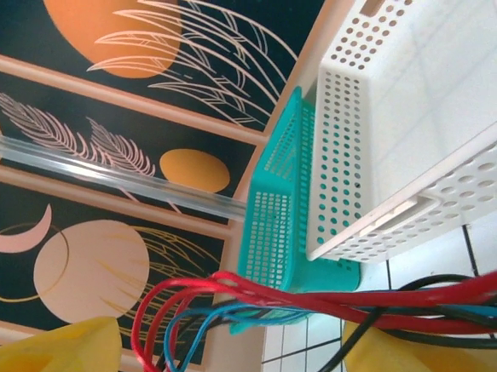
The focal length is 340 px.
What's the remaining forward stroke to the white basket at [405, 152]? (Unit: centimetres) About 29.8 cm.
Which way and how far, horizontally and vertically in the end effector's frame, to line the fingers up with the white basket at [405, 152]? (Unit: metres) 0.202 m right; 0.040 m down.
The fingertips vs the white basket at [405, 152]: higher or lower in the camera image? Lower.
